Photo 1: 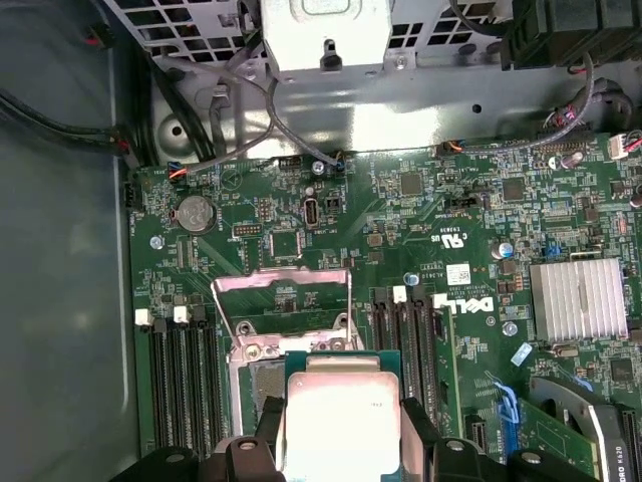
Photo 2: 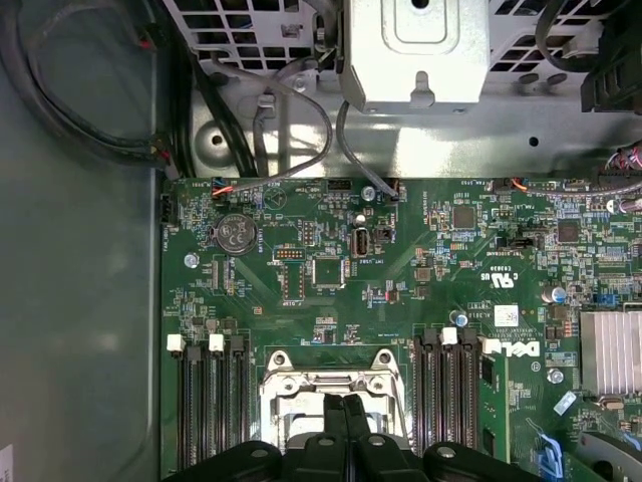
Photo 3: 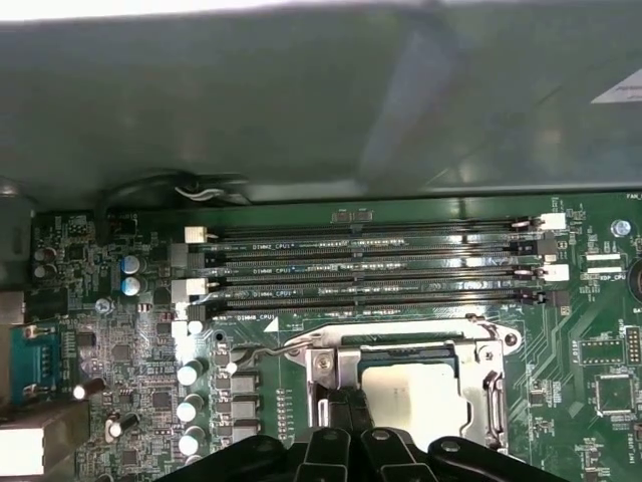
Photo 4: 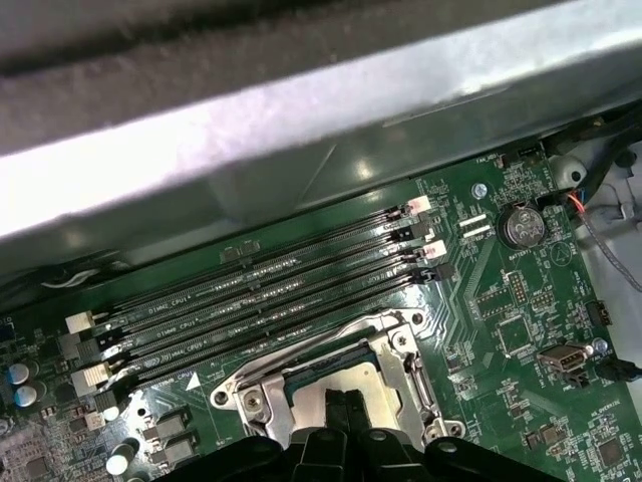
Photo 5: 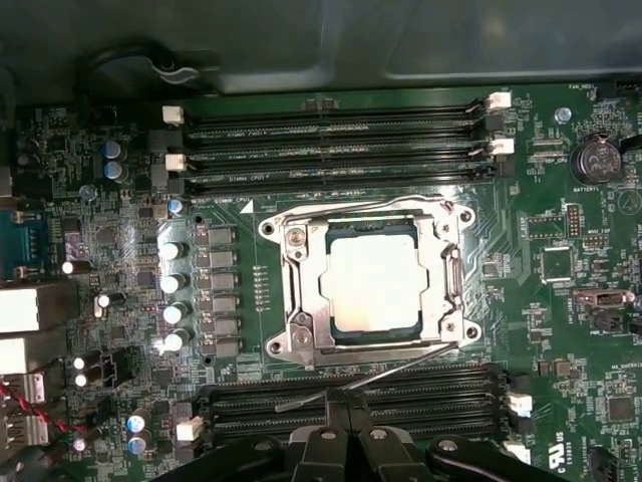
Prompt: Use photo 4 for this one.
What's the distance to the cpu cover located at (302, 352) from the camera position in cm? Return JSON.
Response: {"result_cm": 17.4}

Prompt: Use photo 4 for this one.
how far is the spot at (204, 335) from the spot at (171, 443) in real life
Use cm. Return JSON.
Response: {"result_cm": 4.4}

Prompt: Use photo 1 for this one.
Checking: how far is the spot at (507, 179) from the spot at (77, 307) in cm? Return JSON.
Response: {"result_cm": 23.2}

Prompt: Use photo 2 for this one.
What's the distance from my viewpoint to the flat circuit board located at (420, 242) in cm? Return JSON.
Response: {"result_cm": 21.4}

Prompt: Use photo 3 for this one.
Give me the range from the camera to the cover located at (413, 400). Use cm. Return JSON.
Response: {"result_cm": 16.3}

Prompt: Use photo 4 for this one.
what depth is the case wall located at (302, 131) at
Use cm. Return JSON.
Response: {"result_cm": 3.0}

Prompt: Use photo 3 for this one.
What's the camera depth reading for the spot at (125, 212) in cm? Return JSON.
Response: {"result_cm": 17.3}

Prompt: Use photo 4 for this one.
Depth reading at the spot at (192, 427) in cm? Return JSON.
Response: {"result_cm": 16.6}

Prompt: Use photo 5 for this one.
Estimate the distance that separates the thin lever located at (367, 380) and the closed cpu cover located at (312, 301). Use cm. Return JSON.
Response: {"result_cm": 4.6}

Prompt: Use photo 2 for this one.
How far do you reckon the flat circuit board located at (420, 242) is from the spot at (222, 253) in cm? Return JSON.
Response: {"result_cm": 10.7}

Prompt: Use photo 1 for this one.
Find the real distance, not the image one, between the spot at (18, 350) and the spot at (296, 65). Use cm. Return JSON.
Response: {"result_cm": 14.5}

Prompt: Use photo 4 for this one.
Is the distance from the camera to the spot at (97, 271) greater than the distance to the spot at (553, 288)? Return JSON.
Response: {"result": false}

